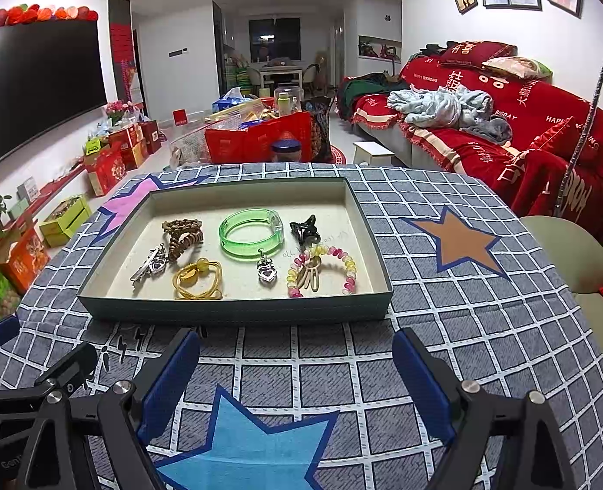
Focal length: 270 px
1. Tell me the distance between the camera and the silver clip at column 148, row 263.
The silver clip at column 148, row 263 has a depth from the camera of 25.8 cm.
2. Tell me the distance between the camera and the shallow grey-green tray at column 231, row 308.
The shallow grey-green tray at column 231, row 308 has a depth from the camera of 19.4 cm.
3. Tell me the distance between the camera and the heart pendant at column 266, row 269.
The heart pendant at column 266, row 269 has a depth from the camera of 25.4 cm.
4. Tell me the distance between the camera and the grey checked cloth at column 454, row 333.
The grey checked cloth at column 454, row 333 has a depth from the camera of 19.8 cm.
